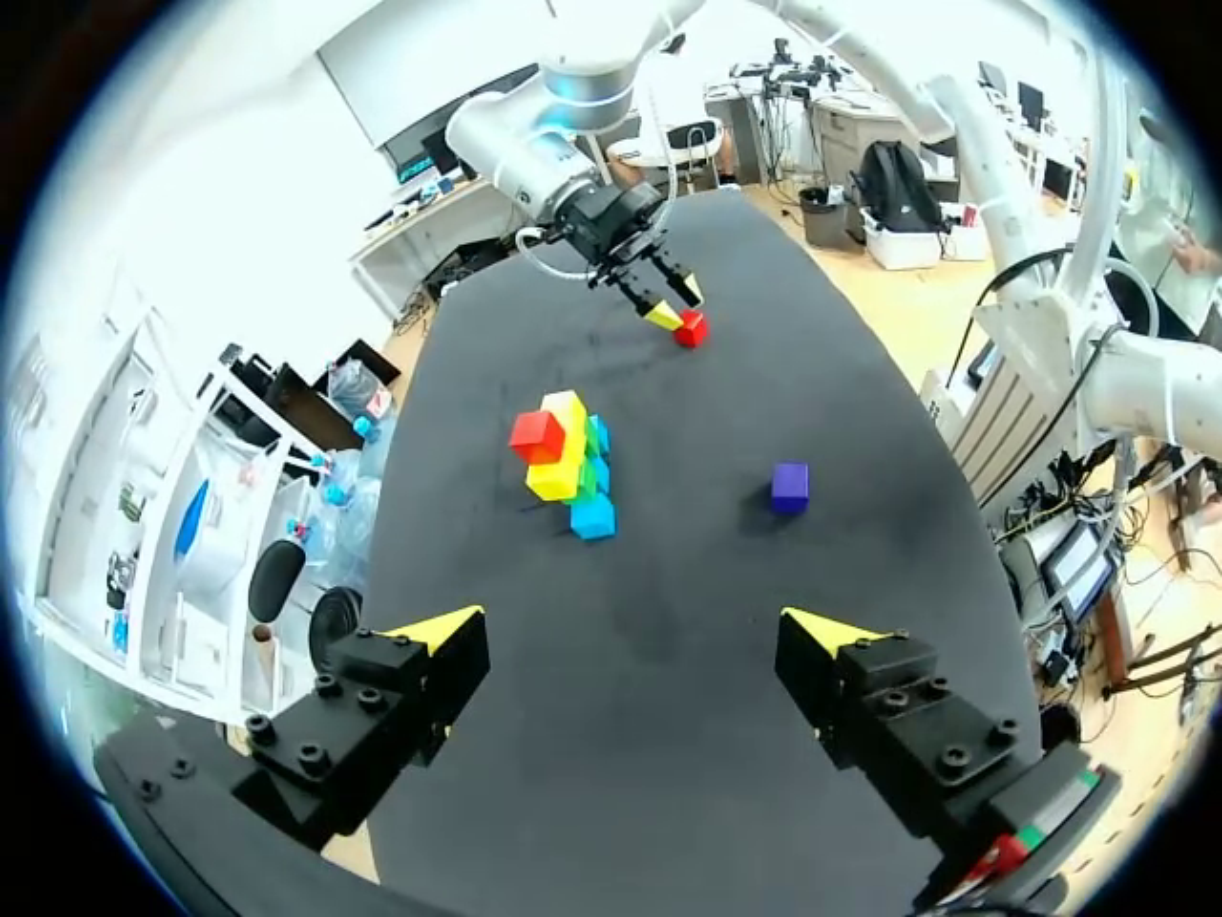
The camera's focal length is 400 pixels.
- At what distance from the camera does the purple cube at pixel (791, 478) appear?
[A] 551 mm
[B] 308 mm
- B
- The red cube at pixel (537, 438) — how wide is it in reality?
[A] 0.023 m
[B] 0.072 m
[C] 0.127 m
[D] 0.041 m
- D
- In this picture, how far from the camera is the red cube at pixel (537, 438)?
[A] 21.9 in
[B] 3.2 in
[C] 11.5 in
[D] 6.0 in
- C
